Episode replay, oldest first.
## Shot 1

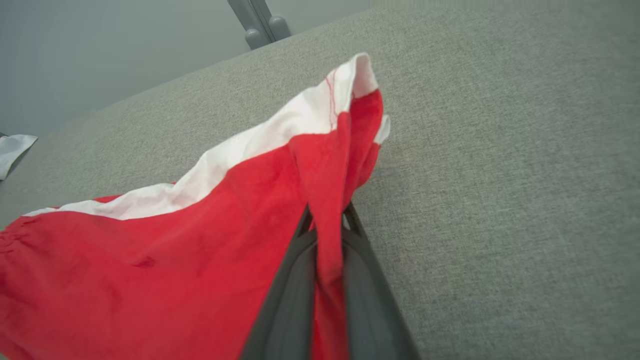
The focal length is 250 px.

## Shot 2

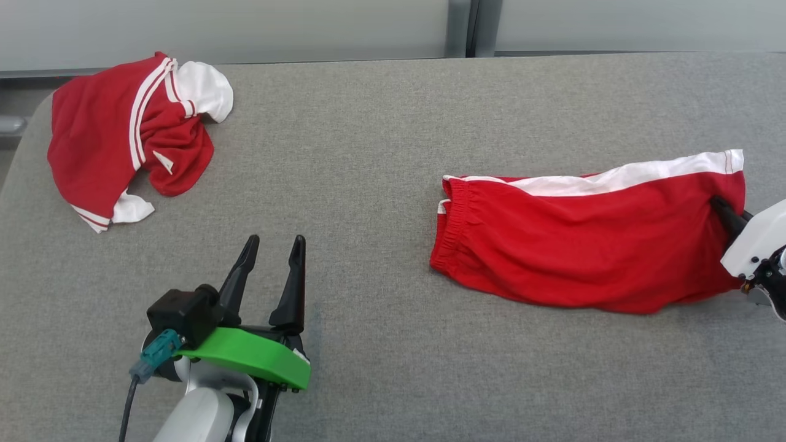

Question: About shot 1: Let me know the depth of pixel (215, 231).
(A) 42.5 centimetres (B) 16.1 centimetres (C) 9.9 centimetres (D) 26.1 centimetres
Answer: B

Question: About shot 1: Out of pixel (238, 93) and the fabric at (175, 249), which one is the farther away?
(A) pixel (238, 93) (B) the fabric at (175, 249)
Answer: A

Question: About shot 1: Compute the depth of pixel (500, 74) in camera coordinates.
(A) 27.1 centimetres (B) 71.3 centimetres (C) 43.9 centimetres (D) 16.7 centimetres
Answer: D

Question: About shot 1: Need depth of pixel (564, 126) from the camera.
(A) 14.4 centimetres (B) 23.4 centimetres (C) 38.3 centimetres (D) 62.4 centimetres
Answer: A

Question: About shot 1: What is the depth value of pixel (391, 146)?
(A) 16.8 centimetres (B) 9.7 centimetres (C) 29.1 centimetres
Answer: A

